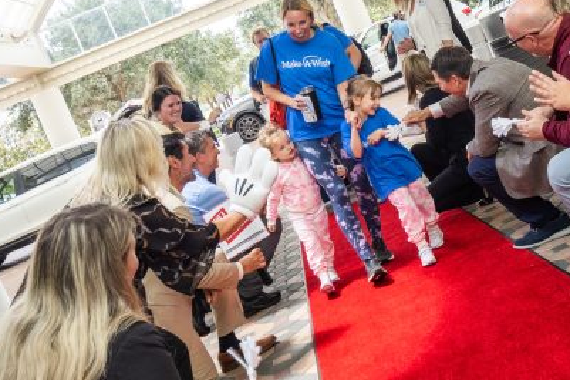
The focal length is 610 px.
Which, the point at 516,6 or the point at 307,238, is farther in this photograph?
the point at 307,238

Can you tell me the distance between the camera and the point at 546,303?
2712 mm

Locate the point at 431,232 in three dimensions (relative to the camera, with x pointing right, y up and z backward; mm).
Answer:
(966, -281, -4002)

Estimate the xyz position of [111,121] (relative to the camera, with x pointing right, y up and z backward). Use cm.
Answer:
(-85, 34, -306)

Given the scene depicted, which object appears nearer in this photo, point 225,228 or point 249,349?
point 249,349

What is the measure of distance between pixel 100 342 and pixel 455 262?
261 centimetres

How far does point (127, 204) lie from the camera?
2.78 meters

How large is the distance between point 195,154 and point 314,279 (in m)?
1.47

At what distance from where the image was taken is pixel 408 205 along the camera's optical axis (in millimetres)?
3825

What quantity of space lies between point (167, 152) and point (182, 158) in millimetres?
105

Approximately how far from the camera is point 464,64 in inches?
140

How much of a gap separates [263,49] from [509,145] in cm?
171

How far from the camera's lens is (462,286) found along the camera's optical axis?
3268 mm

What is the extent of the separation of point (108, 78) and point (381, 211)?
22852mm

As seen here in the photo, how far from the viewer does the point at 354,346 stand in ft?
10.4

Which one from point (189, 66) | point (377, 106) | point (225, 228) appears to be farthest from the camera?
point (189, 66)

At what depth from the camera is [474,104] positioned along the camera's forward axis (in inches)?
134

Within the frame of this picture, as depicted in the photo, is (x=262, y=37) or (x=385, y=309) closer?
(x=385, y=309)

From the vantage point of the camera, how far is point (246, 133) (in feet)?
43.0

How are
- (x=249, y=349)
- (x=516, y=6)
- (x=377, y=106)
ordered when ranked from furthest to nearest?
(x=377, y=106)
(x=516, y=6)
(x=249, y=349)

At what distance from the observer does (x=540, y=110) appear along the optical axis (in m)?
2.65

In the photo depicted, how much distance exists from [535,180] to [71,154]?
10.2 meters

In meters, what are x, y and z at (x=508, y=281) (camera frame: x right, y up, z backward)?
(1.15, -0.47, -3.10)
